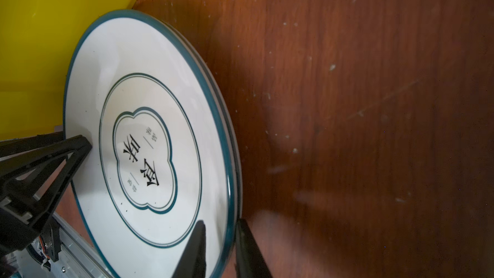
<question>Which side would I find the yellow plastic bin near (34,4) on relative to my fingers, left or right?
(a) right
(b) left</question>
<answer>b</answer>
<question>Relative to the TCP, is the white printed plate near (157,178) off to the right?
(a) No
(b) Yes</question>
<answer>a</answer>
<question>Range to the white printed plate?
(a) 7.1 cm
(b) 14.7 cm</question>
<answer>b</answer>
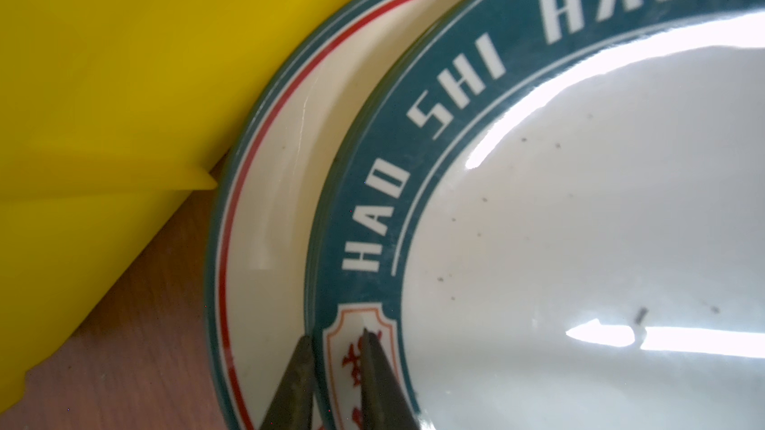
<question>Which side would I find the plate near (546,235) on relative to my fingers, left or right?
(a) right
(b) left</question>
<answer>a</answer>
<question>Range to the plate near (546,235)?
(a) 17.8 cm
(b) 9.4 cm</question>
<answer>b</answer>
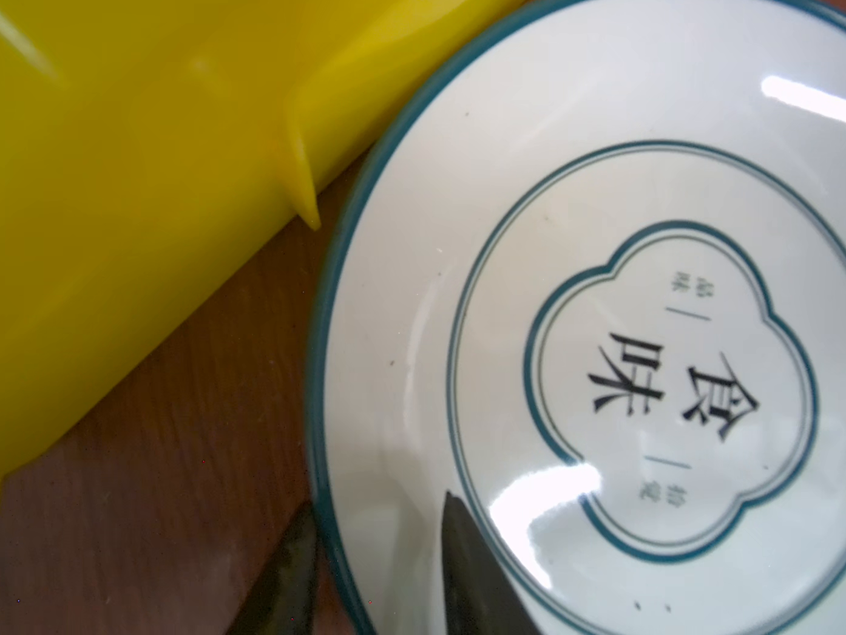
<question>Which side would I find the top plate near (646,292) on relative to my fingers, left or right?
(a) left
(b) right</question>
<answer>b</answer>
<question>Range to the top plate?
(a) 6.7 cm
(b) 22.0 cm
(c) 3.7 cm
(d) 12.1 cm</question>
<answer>d</answer>
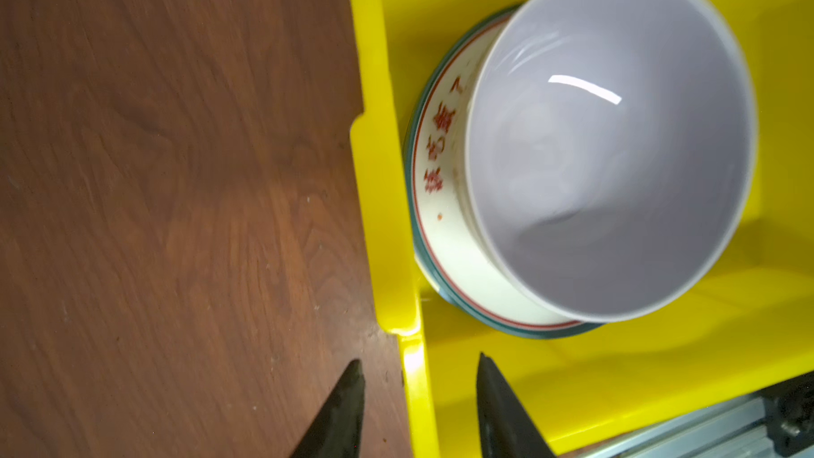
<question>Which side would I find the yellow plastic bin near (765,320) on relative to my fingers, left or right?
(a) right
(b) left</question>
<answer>a</answer>
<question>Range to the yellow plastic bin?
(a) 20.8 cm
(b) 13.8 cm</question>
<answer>a</answer>
